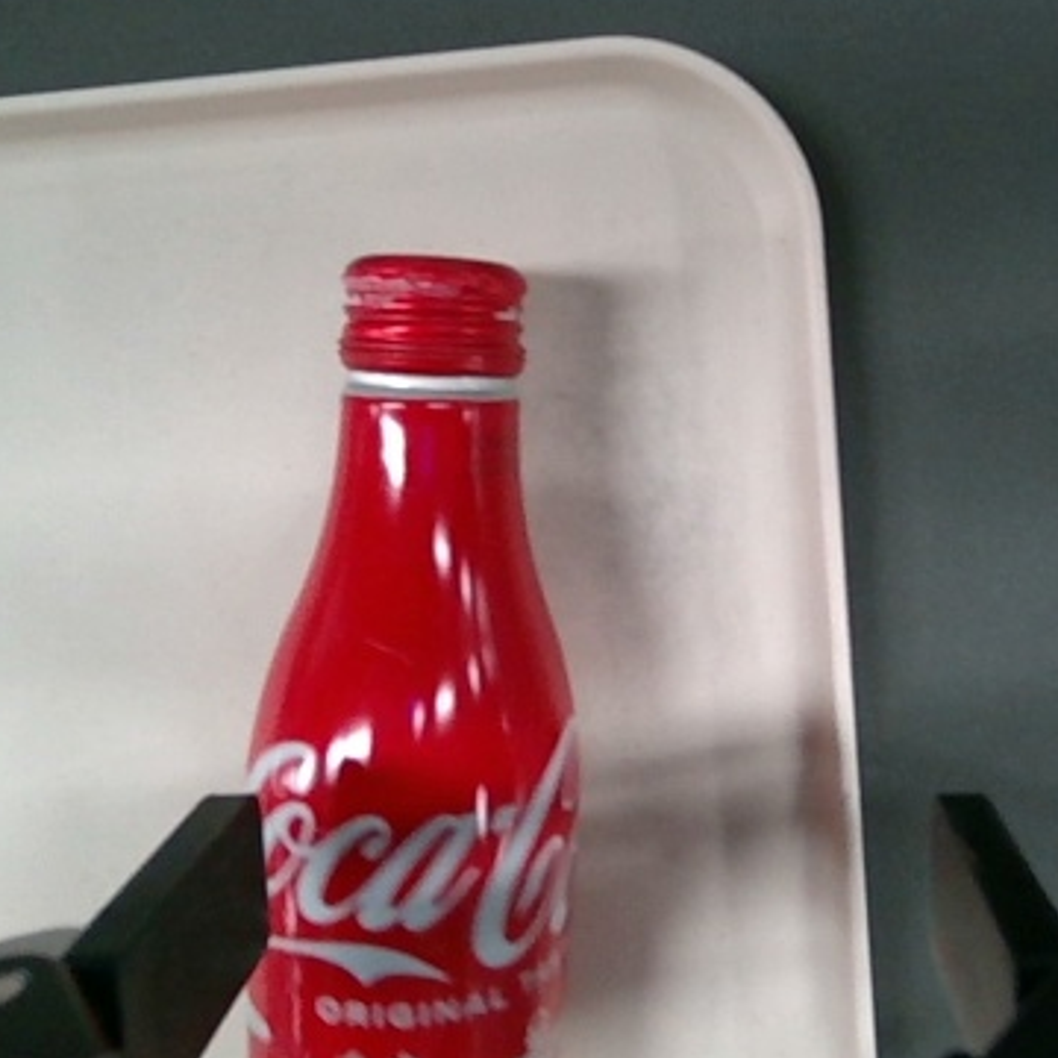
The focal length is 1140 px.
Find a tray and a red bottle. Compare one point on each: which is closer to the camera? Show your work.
Tray: pixel (19, 336), depth ≈ 20.8 cm
Red bottle: pixel (418, 742), depth ≈ 15.8 cm
Compare the depths: 15.8 < 20.8
Closer to the camera: red bottle
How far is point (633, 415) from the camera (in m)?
0.203
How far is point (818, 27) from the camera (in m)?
0.199
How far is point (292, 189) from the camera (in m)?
0.204
